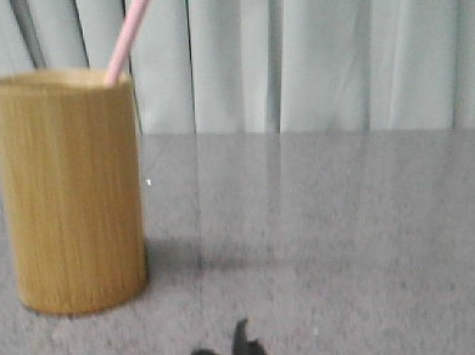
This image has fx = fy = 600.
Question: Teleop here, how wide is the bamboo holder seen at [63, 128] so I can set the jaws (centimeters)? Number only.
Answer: 7.8

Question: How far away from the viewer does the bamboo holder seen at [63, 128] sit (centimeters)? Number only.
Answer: 31.3

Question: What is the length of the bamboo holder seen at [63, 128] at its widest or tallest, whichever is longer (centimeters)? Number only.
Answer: 15.2

